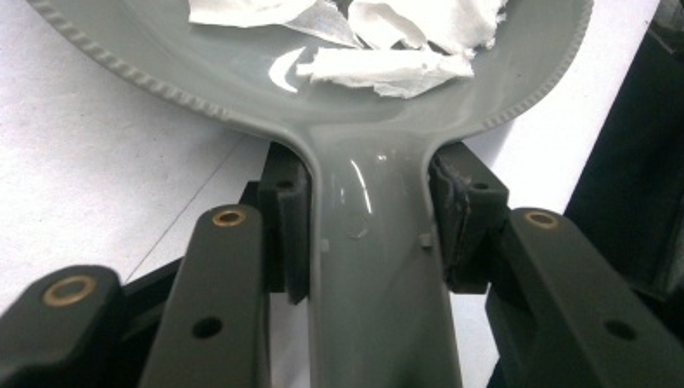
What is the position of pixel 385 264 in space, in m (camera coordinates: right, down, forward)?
(0.010, 0.016, 0.083)

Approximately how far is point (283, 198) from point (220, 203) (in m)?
0.04

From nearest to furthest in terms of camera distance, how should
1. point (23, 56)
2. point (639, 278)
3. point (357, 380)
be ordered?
point (357, 380), point (23, 56), point (639, 278)

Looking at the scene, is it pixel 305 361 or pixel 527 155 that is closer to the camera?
pixel 305 361

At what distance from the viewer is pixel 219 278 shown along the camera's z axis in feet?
0.20

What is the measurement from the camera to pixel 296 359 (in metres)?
0.10

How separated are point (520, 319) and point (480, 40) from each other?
9.0cm

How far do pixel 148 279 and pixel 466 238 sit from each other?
0.07 m

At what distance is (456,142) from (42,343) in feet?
0.31

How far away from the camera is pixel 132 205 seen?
9.8cm

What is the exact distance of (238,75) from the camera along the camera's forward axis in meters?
0.10

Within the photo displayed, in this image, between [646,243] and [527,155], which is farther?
[646,243]

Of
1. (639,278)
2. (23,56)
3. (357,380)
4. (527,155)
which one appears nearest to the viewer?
(357,380)

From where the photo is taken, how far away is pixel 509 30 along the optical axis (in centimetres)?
12.4

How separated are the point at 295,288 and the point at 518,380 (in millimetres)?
48

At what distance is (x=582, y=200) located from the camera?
27.0 cm

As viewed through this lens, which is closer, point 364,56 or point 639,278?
point 364,56

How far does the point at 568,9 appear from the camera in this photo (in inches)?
4.68

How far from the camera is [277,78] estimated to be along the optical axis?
106mm

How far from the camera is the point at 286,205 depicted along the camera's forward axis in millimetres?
78

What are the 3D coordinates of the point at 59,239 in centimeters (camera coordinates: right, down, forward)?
(-7.0, 1.1, 9.2)

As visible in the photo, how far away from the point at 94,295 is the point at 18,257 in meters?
0.05

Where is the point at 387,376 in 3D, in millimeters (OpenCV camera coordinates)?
(9, 36, 74)
